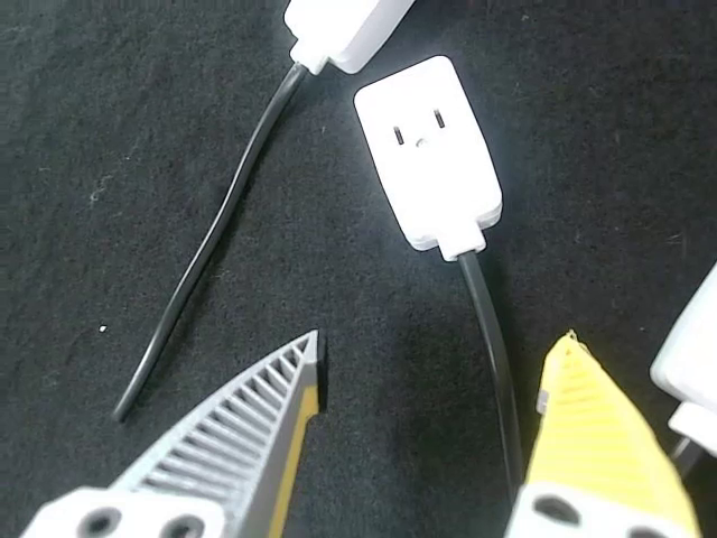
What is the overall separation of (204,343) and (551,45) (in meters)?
0.146

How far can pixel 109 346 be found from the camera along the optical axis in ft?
0.585

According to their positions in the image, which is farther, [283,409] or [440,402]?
[440,402]

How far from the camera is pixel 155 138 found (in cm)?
19.3

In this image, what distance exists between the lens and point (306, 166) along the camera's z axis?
0.173 metres

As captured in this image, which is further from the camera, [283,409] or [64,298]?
[64,298]

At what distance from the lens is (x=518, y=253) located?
0.148m

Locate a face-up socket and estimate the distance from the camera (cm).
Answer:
[429, 151], 14.3 cm

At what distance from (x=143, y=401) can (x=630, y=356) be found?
0.485 ft

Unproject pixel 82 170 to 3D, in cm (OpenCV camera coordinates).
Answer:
(-10.3, -3.6, 20.0)

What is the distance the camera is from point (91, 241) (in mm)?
191

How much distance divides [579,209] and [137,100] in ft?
0.542

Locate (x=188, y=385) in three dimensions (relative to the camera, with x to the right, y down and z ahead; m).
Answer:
(-0.052, 0.040, 0.167)

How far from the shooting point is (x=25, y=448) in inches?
7.03

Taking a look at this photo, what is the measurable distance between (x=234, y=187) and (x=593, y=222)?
0.113m

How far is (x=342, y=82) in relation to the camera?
17.6cm

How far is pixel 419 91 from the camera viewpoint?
14.6 cm

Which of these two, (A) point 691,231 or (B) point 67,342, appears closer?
(A) point 691,231
